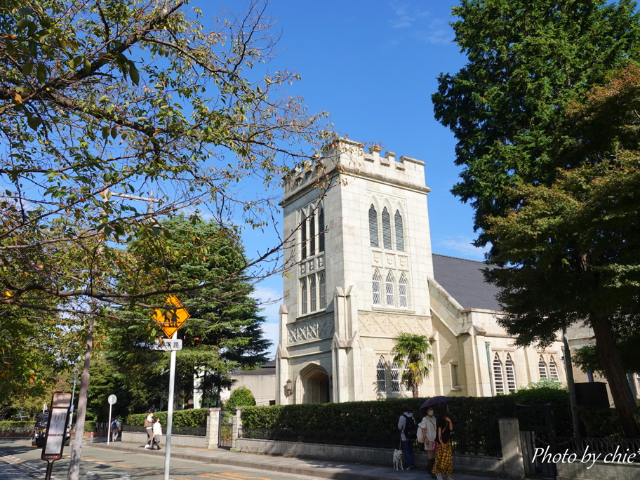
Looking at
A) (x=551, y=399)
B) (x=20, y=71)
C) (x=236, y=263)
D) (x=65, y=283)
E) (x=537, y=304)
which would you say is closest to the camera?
(x=20, y=71)

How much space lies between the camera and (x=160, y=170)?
7.02 m

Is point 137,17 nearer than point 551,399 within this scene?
Yes

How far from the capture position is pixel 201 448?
85.5 ft

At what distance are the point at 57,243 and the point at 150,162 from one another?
2.71 metres

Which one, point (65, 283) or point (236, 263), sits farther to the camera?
point (236, 263)

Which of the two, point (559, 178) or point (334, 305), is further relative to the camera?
point (334, 305)

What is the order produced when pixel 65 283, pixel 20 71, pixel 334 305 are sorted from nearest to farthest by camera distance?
1. pixel 20 71
2. pixel 65 283
3. pixel 334 305

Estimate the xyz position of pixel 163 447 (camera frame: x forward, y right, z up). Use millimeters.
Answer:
(28634, -8836, -11740)

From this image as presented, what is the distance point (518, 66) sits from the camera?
15015mm

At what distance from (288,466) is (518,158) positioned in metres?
12.1

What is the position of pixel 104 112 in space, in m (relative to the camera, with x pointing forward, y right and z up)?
(6.72, -2.86, 1.69)

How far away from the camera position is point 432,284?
98.3 feet

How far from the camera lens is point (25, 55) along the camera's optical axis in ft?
17.5

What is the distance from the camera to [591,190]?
1088 centimetres

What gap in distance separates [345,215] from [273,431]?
1203 cm

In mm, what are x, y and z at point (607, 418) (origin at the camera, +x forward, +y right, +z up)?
(12316, 7015, -4360)

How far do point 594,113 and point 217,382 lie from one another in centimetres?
2954

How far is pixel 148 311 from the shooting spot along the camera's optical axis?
352 inches

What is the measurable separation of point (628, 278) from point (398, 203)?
822 inches

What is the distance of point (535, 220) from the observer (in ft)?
37.8

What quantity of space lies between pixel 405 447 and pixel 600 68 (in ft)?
40.3

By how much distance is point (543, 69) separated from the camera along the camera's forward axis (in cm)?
1413
